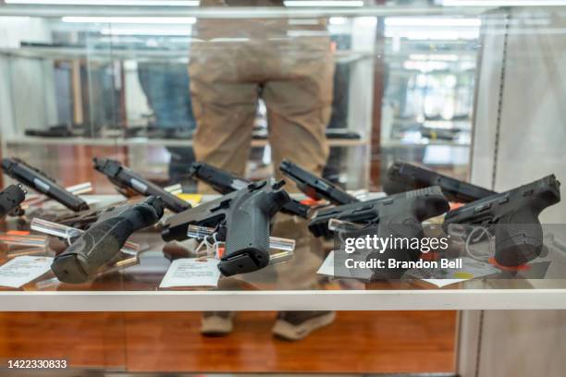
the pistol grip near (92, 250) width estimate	5 centimetres
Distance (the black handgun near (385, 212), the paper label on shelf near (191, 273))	28 centimetres
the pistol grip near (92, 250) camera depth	97 centimetres
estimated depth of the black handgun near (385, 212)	105 centimetres
